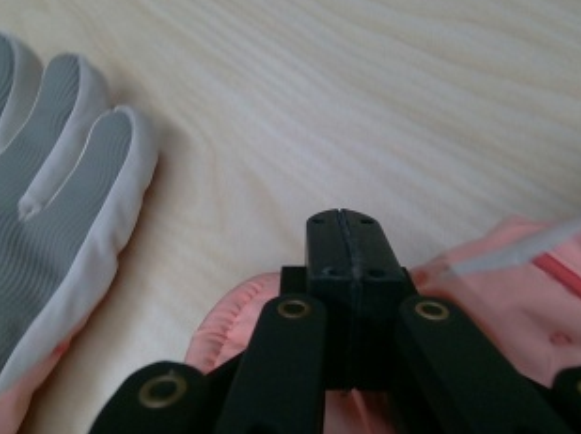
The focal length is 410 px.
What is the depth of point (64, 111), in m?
0.152
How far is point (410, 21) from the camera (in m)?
0.177
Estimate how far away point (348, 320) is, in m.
0.079
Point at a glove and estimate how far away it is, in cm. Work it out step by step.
Pixel: (29, 164)
Edge pixels: (29, 51), (29, 401)
Apparent size = 401 - 51 = 350 px
Physical size ≈ 13.2 cm
Depth = focal length × physical size / apparent size = 410 × 13.2 / 350 = 15.5 cm
